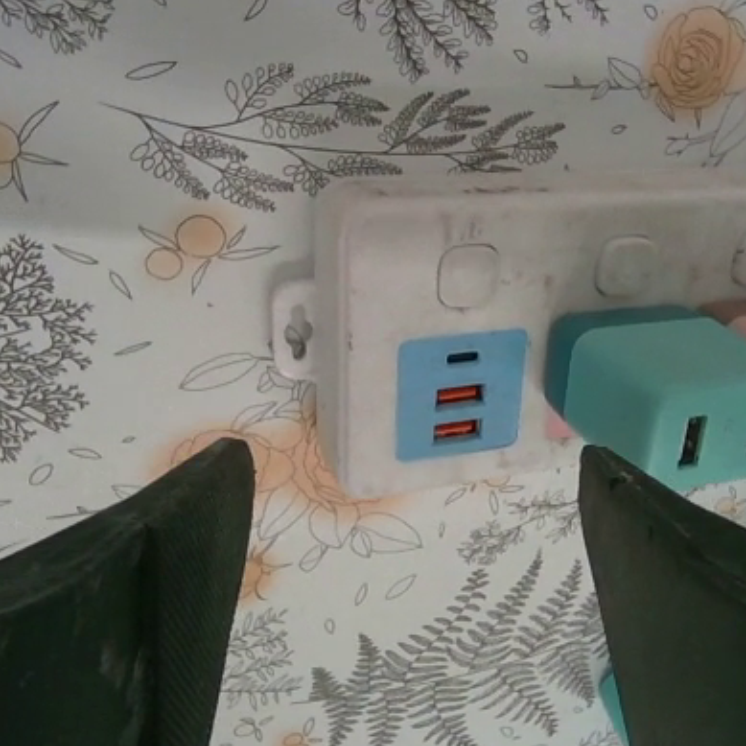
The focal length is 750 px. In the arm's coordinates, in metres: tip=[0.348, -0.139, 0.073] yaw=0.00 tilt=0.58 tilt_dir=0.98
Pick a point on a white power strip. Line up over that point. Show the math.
White power strip: at (480, 254)
Going straight down, the gripper lands at: (365, 389)
Error right in the image ≈ 0.028 m
Error up in the image ≈ 0.031 m
Image right, in the arm's axes = (cos(yaw), sin(yaw)) = (cos(0.00), sin(0.00)) = (1.000, 0.000)
Image up, in the arm's axes = (-sin(yaw), cos(yaw)) = (0.000, 1.000)
Move = error right · image right + error up · image up = 0.028 · (1.000, 0.000) + 0.031 · (0.000, 1.000) = (0.028, 0.031) m
Goal = tip + move = (0.348, -0.139) + (0.028, 0.031) = (0.376, -0.108) m
Distance to move = √(0.028² + 0.031²) = 0.042 m
Already lined up (within 0.02 m)? 0.042 ≥ 0.02, so no
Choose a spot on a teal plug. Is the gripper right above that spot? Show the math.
Teal plug: at (658, 384)
Going straight down, the gripper lands at: (365, 389)
Error right in the image ≈ 0.050 m
Error up in the image ≈ 0.012 m
Image right, in the arm's axes = (cos(yaw), sin(yaw)) = (cos(0.00), sin(0.00)) = (1.000, 0.000)
Image up, in the arm's axes = (-sin(yaw), cos(yaw)) = (0.000, 1.000)
Move = error right · image right + error up · image up = 0.050 · (1.000, 0.000) + 0.012 · (0.000, 1.000) = (0.050, 0.012) m
Goal = tip + move = (0.348, -0.139) + (0.050, 0.012) = (0.398, -0.127) m
Distance to move = √(0.050² + 0.012²) = 0.051 m
Lined up (within 0.02 m)? 0.051 ≥ 0.02, so no
